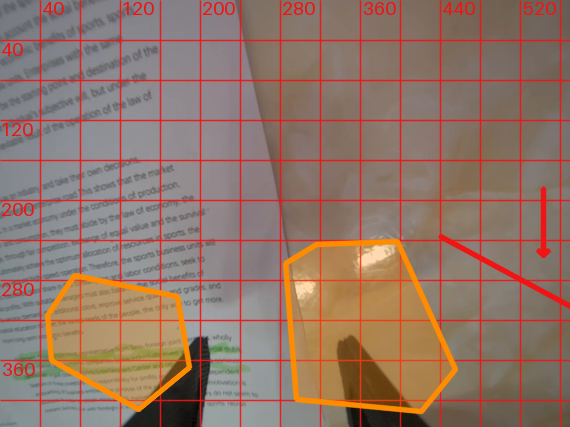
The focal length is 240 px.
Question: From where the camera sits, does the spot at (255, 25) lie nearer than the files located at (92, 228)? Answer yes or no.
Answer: Yes.

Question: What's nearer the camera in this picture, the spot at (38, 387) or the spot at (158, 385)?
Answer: The spot at (158, 385).

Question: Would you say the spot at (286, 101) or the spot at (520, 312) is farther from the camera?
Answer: The spot at (520, 312).

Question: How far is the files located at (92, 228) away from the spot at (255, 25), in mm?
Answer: ~107 mm.

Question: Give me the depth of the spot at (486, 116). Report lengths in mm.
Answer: ~86 mm.

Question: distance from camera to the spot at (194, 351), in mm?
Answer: ~82 mm.

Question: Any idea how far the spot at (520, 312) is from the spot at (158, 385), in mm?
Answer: ~144 mm.

